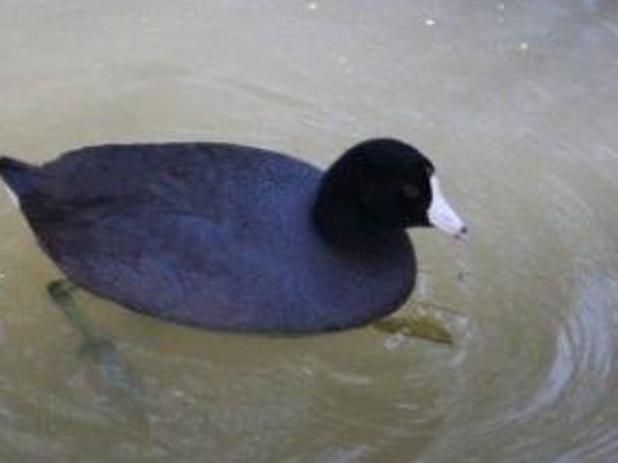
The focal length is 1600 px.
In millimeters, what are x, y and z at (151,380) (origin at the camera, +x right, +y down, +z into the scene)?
(-460, 435, 4686)

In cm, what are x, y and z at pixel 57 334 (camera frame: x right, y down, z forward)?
(-76, 31, 482)

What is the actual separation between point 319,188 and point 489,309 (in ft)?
2.16

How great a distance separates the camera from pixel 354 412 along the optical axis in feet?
15.3

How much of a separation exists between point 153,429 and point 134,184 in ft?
2.61

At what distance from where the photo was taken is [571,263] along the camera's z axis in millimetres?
5124

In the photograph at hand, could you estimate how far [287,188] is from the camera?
4.84 metres

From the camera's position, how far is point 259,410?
15.1 ft

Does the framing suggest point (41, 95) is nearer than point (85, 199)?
No

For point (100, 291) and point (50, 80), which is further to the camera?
point (50, 80)

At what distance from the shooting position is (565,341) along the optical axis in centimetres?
483

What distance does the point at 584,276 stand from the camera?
16.7 feet

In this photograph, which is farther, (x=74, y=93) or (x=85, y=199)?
(x=74, y=93)

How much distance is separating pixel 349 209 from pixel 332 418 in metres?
0.61

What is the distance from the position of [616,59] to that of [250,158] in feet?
6.17

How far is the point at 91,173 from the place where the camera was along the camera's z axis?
4.92 metres

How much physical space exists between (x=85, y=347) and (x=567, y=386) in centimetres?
142

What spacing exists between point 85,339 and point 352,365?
81 centimetres

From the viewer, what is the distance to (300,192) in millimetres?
4846

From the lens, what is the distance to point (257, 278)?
184 inches

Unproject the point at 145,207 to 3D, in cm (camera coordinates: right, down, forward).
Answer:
(-49, -7, 479)
